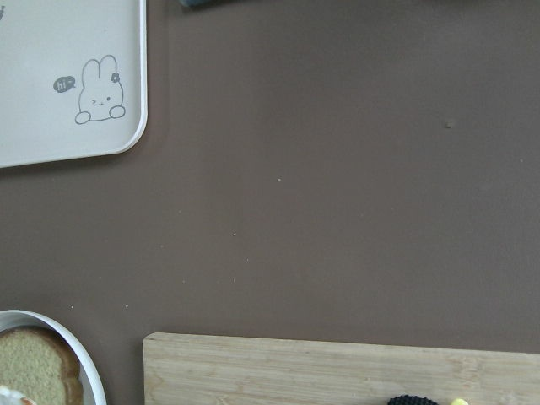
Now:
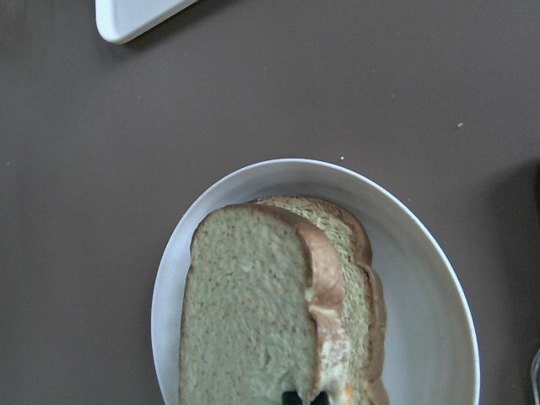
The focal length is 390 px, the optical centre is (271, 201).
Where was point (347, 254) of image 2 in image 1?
[59, 375]
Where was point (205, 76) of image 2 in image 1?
[1, 222]
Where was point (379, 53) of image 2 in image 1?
[98, 251]
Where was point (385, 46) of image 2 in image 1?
[101, 248]
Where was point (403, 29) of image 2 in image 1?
[111, 242]
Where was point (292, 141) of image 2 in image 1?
[48, 289]
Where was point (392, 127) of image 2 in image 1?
[99, 299]
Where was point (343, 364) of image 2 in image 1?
out of view
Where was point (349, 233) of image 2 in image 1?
[62, 363]
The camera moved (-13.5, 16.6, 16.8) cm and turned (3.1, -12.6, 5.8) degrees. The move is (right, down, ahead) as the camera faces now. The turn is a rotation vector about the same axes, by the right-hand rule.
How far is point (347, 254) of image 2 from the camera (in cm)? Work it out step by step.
Same point in image 1: (59, 375)
Lens distortion: small
With the camera's turn undone = (59, 375) rotated by (-3.1, 12.6, -5.8) degrees = (174, 400)
Disparity in x = 174 − 347 = -173 px
Pixels from centre = 174 − 271 = -97 px
Depth = (focal length × move right − pixels from centre × move ahead) ÷ disparity = (390 × (-13.5) − (-97) × 16.8) ÷ (-173) = (-5265 − (-1629.6)) ÷ (-173) = -3635.4 ÷ (-173) = 21.0 cm
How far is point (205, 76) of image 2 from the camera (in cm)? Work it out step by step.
Same point in image 1: (1, 222)
Lens distortion: small
With the camera's turn undone = (1, 222) rotated by (-3.1, 12.6, -5.8) degrees = (115, 260)
Disparity in y = 260 − 76 = 184 px
Pixels from centre = 260 − 201 = 59 px
Depth = (focal length × move down − pixels from centre × move ahead) ÷ disparity = (390 × 16.6 − 59 × 16.8) ÷ 184 = (6474 − 991.2) ÷ 184 = 5482.8 ÷ 184 = 29.8 cm
